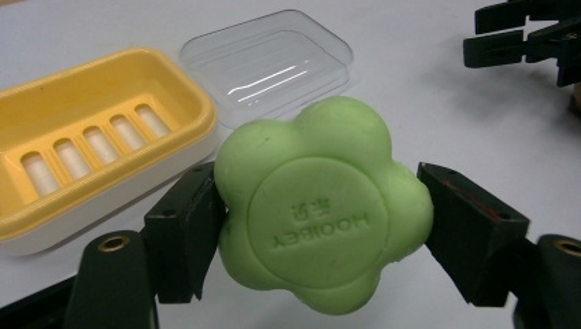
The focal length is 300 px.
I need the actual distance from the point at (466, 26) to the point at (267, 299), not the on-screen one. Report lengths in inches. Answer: About 17.8 inches.
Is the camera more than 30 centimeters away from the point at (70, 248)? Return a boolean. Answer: False
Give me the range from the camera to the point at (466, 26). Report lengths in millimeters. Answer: About 423 millimeters.
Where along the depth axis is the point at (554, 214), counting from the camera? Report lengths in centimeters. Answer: About 25.8 centimeters.
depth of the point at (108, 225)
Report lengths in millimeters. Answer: About 214 millimeters.
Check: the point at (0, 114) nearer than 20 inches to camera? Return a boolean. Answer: True
